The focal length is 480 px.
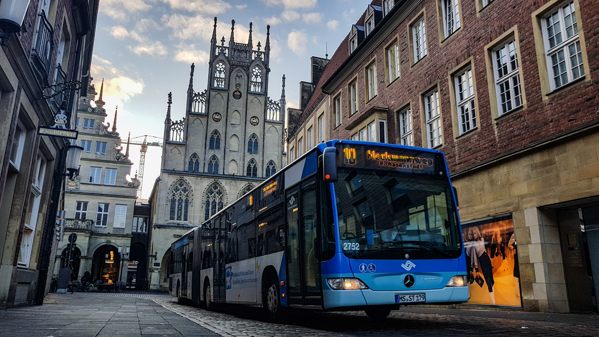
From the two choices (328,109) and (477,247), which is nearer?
(477,247)

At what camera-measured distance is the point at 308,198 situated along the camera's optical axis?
7945mm

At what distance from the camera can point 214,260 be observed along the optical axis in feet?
47.0

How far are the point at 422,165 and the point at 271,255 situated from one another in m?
3.48

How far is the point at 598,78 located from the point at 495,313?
5.49 m

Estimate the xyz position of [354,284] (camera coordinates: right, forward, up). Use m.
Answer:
(0.80, 6.86, -1.67)

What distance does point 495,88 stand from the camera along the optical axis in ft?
40.8

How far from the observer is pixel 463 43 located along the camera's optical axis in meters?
13.8

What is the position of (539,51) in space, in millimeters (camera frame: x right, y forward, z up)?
(5424, 10766, 2636)

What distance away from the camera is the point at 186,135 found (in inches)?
1811

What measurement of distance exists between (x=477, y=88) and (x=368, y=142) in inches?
258

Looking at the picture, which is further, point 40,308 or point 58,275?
point 58,275

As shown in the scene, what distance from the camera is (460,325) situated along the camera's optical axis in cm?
774

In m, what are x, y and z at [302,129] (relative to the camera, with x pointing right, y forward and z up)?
(0.18, 29.50, 2.39)

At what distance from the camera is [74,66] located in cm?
1591

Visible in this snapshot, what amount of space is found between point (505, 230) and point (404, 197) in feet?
17.9

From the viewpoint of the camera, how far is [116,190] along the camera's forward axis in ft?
147

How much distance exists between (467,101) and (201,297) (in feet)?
34.2

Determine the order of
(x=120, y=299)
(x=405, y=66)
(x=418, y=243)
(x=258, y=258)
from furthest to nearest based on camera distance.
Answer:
1. (x=120, y=299)
2. (x=405, y=66)
3. (x=258, y=258)
4. (x=418, y=243)

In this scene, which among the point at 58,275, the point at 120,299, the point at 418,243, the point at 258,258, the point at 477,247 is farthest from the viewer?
the point at 58,275

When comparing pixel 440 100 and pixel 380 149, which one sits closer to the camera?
pixel 380 149

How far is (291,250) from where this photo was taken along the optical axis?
846 centimetres

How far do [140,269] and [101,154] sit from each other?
46.8ft
